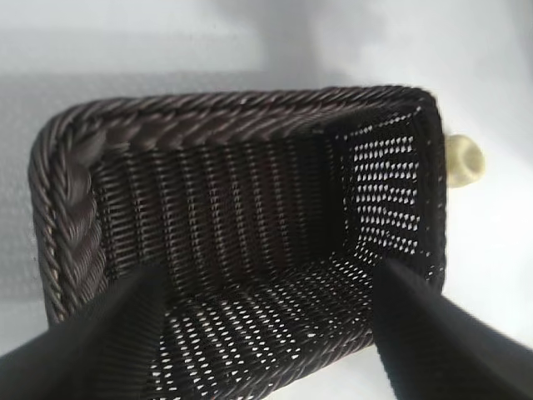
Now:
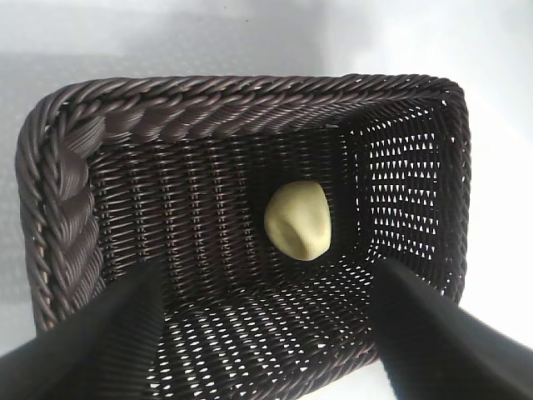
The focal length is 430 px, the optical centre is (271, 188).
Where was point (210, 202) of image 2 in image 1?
[205, 204]
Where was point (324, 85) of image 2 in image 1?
[305, 97]
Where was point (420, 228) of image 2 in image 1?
[403, 225]
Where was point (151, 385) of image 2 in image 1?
[154, 373]
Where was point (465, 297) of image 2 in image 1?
[452, 291]
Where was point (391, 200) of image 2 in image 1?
[375, 199]
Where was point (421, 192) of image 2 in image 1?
[402, 191]
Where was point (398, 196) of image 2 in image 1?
[381, 195]
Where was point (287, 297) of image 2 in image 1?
[280, 291]
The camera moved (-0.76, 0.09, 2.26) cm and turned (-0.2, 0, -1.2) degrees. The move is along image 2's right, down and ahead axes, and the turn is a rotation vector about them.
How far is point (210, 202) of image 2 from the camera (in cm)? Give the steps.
Same point in image 1: (205, 204)
Lens distortion: small
Without the rotation = (205, 204) rotated by (0.2, 0, 1.2) degrees = (205, 201)
Parallax in x = 205 - 210 = -5 px, too small to triangulate
Depth ≈ 30.3 cm
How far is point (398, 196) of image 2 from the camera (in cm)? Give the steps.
Same point in image 1: (381, 195)
Lens distortion: small
Without the rotation = (381, 195) rotated by (0.2, 0, 1.2) degrees = (381, 196)
Parallax in x = 381 - 398 = -17 px
Pixels from centre = 381 - 271 = 110 px
Depth = (focal length · move right - pixels from centre · move ahead) / parallax = (430 · (-0.76) - 110 · 2.26) / (-17) = (-326.8 - 248.6) / (-17) = -575.4 / (-17) = 33.8 cm
